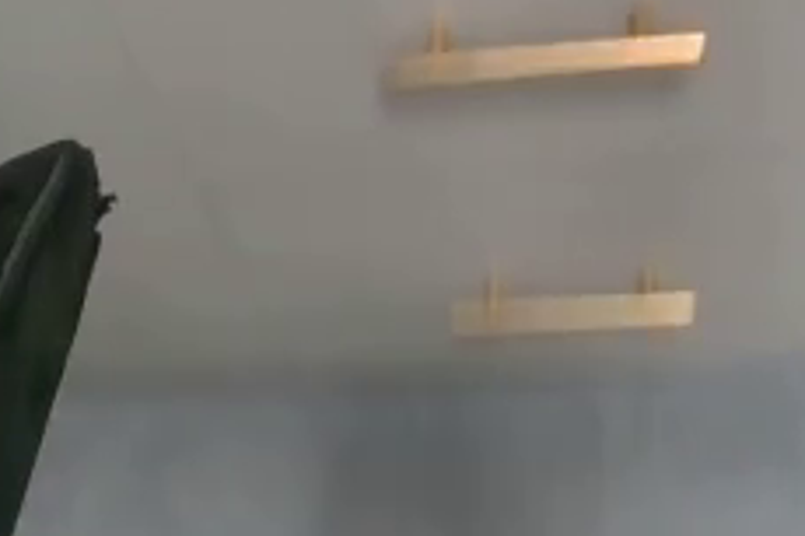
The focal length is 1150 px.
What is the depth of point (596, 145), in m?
0.609
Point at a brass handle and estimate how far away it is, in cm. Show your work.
Position in the image: (656, 306)
Endpoints: (452, 312), (693, 300)
Apparent span = sqrt((693 - 452)**2 + (312 - 300)**2) = 241 px
Physical span ~ 15.6 cm
Distance from the camera = focal length * physical span / apparent span = 1150 * 15.6 / 241 = 74.4 cm
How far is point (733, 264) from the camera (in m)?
0.697
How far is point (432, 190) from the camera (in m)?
0.648
